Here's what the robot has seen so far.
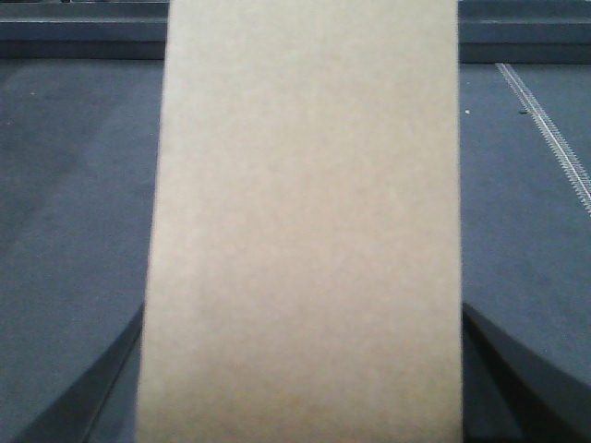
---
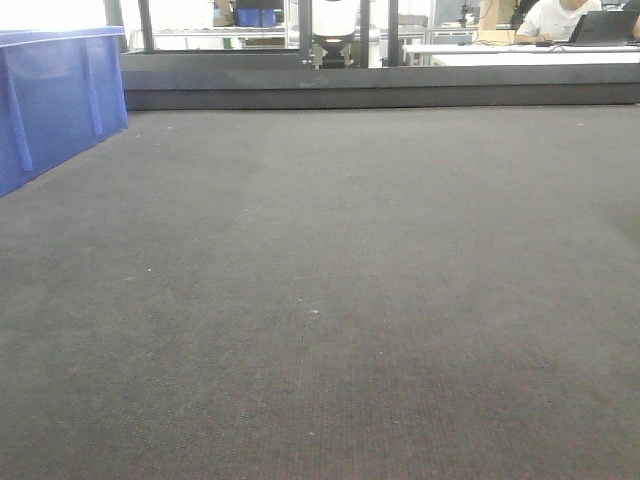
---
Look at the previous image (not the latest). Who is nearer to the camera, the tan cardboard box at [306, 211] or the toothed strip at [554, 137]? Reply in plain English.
Measured from the camera, the closer of the tan cardboard box at [306, 211] and the toothed strip at [554, 137] is the tan cardboard box.
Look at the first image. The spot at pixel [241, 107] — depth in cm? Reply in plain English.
Along the camera's viewing axis, the spot at pixel [241, 107] is 8.6 cm out.
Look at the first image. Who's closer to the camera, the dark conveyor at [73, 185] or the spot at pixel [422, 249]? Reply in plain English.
Between the dark conveyor at [73, 185] and the spot at pixel [422, 249], the one more in the foreground is the spot at pixel [422, 249].
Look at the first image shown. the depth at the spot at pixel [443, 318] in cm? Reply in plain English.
The spot at pixel [443, 318] sits 8.1 cm from the camera.
